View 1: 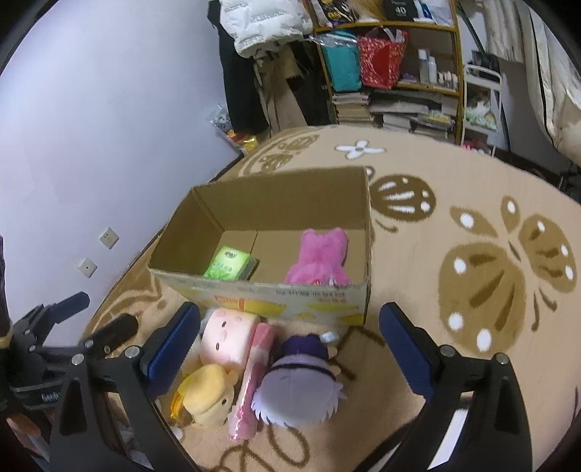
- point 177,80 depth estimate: 0.838 m.
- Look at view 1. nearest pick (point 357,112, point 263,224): Point 263,224.
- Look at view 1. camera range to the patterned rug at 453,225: 0.267 m.
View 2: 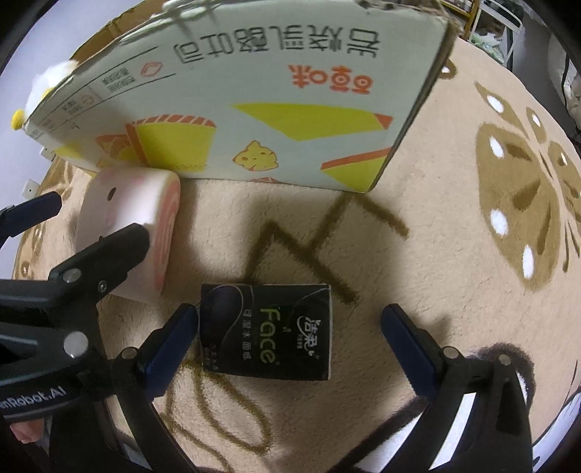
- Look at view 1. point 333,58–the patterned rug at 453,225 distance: 0.958 m.
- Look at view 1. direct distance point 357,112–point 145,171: 1.136 m.
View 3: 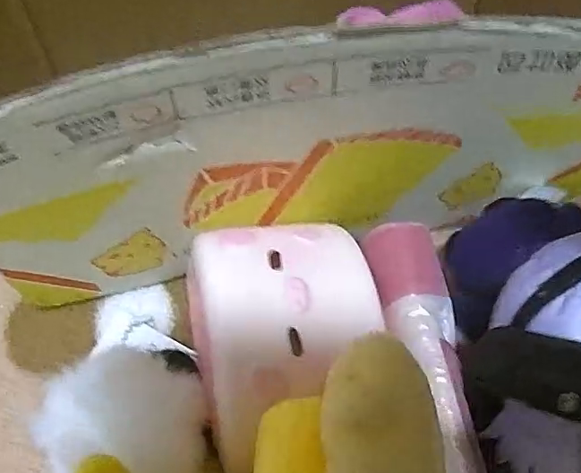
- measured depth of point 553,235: 0.159 m.
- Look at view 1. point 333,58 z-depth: 0.764 m.
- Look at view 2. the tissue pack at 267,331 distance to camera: 0.095 m.
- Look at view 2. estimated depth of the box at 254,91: 0.061 m.
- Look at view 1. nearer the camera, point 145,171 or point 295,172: Point 295,172.
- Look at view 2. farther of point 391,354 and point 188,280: Point 188,280.
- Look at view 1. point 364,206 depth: 0.269 m.
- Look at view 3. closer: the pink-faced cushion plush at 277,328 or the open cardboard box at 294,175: The pink-faced cushion plush.
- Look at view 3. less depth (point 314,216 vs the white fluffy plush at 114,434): The white fluffy plush at 114,434.
